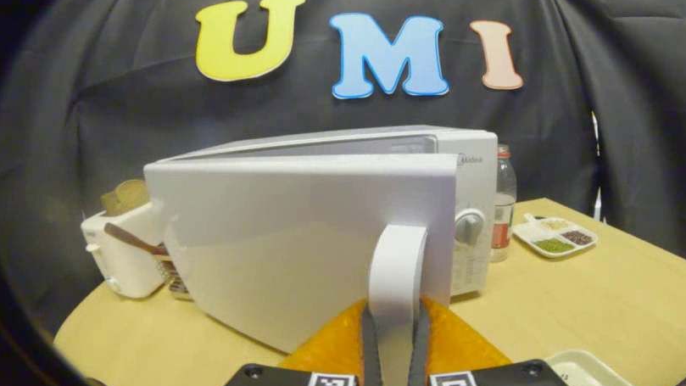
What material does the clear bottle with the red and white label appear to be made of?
Clear plastic
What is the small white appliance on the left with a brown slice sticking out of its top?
A toaster
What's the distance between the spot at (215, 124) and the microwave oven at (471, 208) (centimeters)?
Roughly 66.9 centimetres
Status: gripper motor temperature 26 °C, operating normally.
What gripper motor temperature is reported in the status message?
26 °C
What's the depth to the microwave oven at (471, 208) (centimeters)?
Roughly 29.8 centimetres
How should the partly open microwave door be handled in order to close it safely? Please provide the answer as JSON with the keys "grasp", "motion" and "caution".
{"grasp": "hold the vertical handle firmly", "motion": "swing the door gently along its hinge arc until it latches", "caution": "avoid slamming the door or pushing the oven across the table"}
